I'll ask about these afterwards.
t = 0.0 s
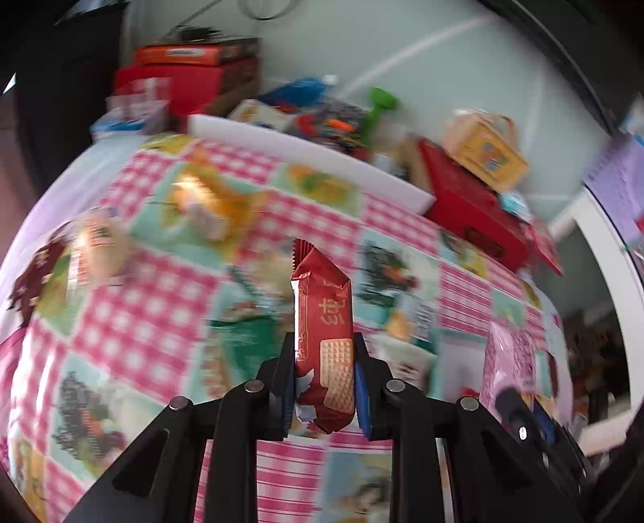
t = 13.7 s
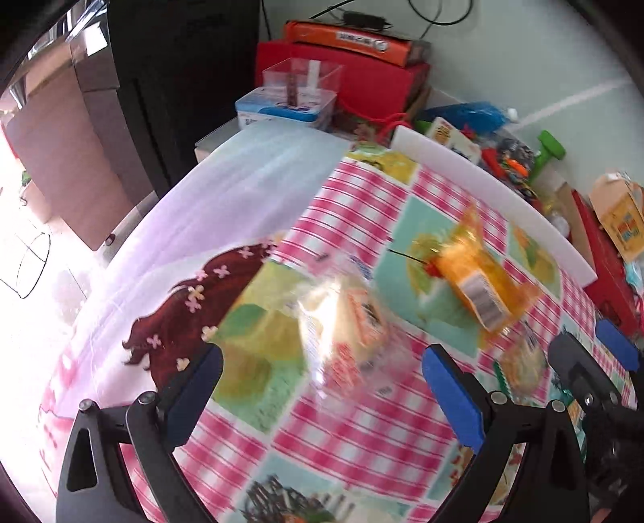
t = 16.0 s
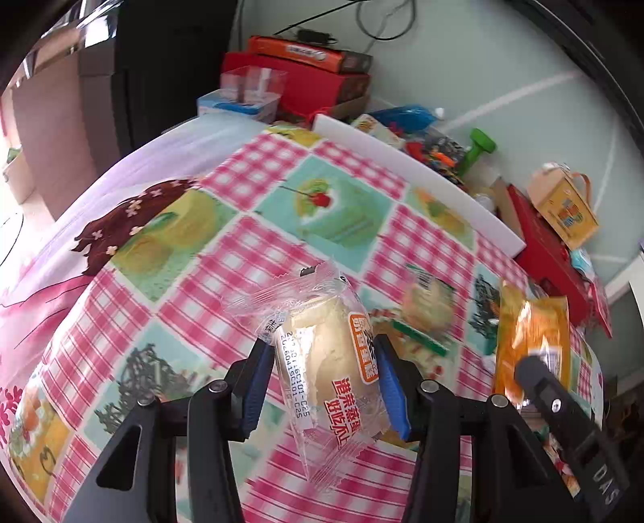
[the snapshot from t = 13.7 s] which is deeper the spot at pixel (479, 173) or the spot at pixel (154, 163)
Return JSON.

{"estimate": "spot at pixel (154, 163)"}

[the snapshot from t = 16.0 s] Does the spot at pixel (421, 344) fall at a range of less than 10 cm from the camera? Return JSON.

{"estimate": false}

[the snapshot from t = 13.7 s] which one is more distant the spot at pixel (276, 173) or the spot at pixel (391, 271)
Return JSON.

{"estimate": "spot at pixel (276, 173)"}

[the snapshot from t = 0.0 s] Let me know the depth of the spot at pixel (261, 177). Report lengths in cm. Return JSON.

{"estimate_cm": 27.8}

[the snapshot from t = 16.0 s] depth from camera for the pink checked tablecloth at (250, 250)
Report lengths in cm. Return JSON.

{"estimate_cm": 20.5}

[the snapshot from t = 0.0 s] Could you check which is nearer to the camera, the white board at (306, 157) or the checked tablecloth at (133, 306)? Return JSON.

{"estimate": "checked tablecloth"}

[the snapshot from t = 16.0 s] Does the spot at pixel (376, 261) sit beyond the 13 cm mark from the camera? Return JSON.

{"estimate": true}

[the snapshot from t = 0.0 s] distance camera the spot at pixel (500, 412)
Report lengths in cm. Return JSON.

{"estimate_cm": 11.7}

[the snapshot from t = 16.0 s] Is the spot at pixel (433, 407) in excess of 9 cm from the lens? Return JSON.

{"estimate": false}

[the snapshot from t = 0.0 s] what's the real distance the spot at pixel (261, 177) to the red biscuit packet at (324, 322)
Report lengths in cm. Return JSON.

{"estimate_cm": 23.8}

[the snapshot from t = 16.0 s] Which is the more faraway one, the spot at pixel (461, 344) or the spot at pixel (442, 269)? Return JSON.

{"estimate": "spot at pixel (442, 269)"}

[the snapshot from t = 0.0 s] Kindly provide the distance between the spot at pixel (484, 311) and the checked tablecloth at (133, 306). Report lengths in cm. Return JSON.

{"estimate_cm": 44.2}

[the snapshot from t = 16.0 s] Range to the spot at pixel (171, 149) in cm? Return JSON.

{"estimate_cm": 24.4}

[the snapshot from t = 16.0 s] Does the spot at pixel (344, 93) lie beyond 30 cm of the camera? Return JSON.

{"estimate": true}

